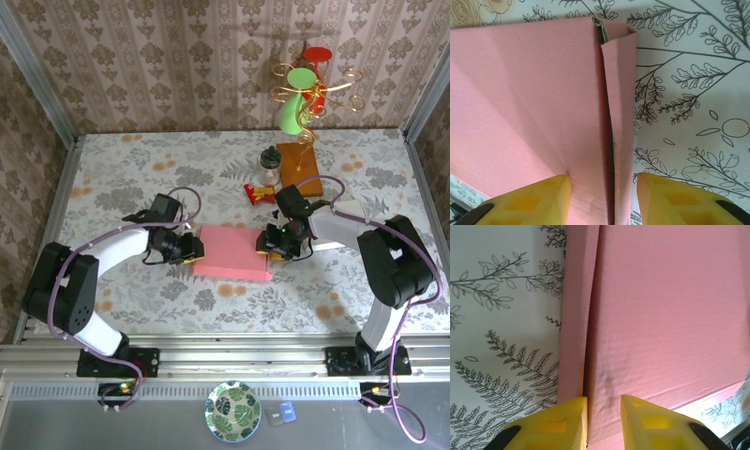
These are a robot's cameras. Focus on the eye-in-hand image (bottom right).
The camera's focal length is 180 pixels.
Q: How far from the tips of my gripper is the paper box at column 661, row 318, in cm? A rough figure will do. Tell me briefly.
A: Right now, the paper box at column 661, row 318 is 6 centimetres from the gripper tips.
